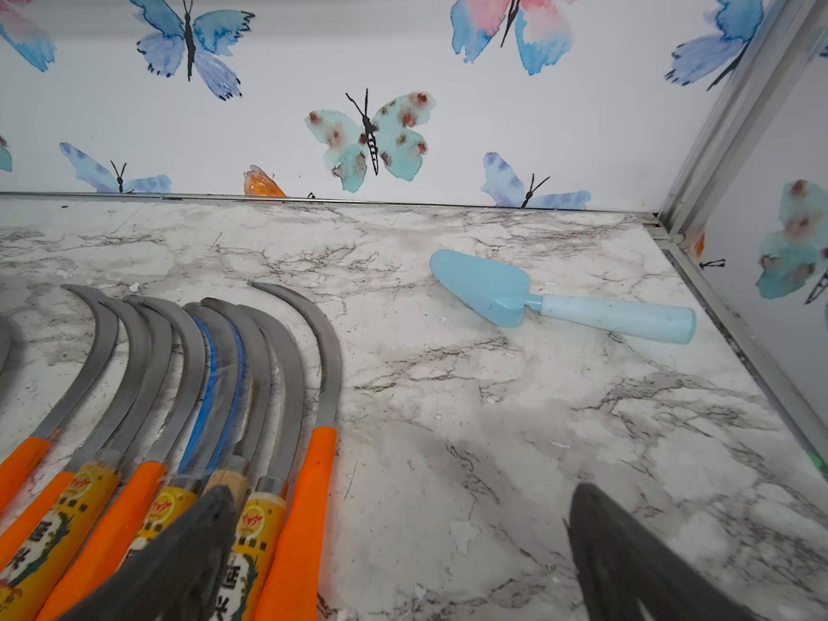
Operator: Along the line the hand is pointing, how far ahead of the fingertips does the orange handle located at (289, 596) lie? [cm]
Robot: 2.2 cm or so.
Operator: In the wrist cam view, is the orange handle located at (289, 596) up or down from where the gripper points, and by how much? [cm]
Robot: Should be 8.8 cm down.
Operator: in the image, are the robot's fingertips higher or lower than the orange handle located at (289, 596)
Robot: In the image, the robot's fingertips appear higher than the orange handle located at (289, 596).
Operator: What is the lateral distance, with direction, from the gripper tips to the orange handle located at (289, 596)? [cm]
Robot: From here, 4.7 cm left.
